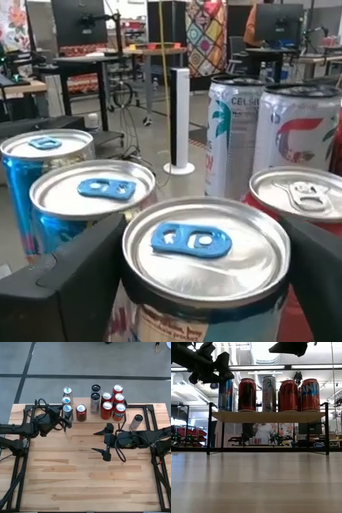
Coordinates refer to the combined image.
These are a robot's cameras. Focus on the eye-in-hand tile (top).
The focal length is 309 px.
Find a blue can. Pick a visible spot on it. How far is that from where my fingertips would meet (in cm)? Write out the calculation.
Where the fingertips would meet: pixel (203, 227), depth ≈ 11.0 cm
Blue can: pixel (205, 249), depth ≈ 8.7 cm
Ahead = object depth - fingertip depth = 8.7 - 11.0 = -2.3 cm
Right of the fingertips ≈ -0.1 cm
Down from the fingertips ≈ 0.2 cm
Total distance = √(ahead² + right² + down²) = √((-2.3)² + (-0.1)² + 0.2²) = 2.3 cm
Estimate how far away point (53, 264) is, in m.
0.068
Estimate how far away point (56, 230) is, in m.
0.118
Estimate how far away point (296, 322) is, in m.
0.143
